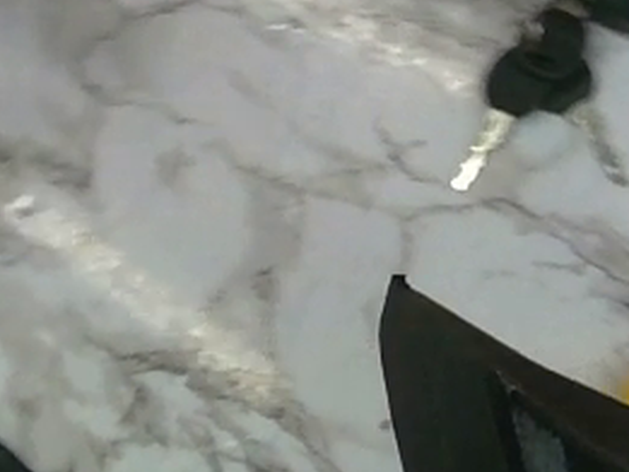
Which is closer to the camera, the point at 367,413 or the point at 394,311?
the point at 394,311

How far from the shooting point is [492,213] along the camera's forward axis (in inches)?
13.90

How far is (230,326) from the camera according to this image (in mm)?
374

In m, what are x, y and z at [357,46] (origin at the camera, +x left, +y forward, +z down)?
(-0.016, 0.363, -0.072)

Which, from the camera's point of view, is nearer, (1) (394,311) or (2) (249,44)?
(1) (394,311)

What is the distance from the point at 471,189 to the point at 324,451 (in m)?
0.112

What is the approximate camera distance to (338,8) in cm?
36.5

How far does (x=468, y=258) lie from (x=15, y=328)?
0.618 feet

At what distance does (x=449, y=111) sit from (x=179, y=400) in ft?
0.501

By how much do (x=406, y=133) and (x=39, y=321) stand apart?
0.557 feet

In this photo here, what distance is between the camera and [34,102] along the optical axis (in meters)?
0.392

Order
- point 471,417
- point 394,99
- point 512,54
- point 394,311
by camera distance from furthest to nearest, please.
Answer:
1. point 394,99
2. point 512,54
3. point 394,311
4. point 471,417

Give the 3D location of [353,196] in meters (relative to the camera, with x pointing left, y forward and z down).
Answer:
(-0.014, 0.364, -0.015)

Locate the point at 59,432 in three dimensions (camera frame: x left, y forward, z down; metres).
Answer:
(0.107, 0.389, 0.082)

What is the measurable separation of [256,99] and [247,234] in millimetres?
53

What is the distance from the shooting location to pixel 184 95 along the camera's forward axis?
37.8 centimetres

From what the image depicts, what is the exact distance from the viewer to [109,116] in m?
0.385

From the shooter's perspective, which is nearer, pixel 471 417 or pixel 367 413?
pixel 471 417

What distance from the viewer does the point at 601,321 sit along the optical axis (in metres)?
0.346

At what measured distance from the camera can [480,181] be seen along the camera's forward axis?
0.354m

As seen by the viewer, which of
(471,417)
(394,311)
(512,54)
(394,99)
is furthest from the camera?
(394,99)

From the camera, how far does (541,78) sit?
0.335 meters

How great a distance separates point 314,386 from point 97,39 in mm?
167
